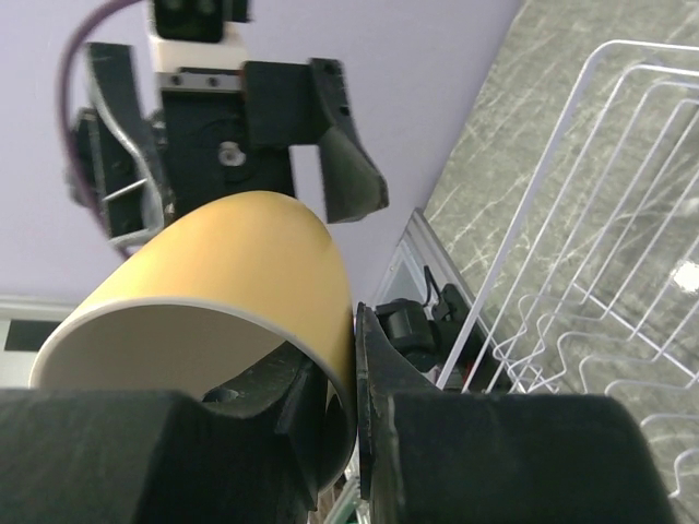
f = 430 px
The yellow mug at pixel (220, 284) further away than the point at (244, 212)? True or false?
False
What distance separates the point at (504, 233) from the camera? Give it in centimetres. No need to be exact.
59
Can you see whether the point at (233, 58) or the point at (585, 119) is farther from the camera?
point at (585, 119)
